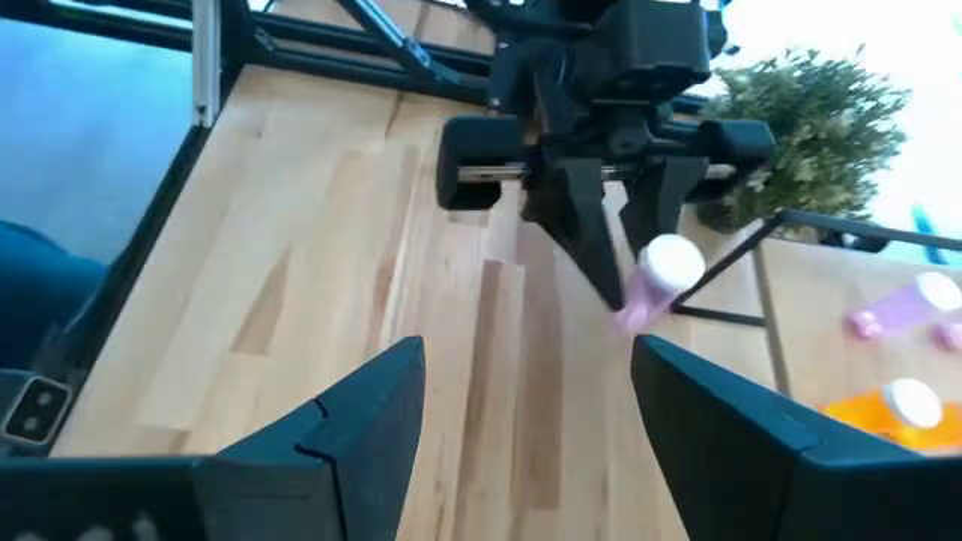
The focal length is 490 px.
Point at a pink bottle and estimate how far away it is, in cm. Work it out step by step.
Position in the image: (669, 269)
Endpoints: (616, 319), (691, 243)
Size in pixels = √((691 - 616)² + (319 - 243)²) = 107 px
Real size ≈ 5.5 cm
Depth = focal length · real size / size in pixels = 490 · 5.5 / 107 = 25.2 cm
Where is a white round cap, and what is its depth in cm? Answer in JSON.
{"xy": [937, 286], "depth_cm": 31.2}
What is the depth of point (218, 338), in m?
0.43
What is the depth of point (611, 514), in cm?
41.3
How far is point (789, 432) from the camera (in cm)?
6.3
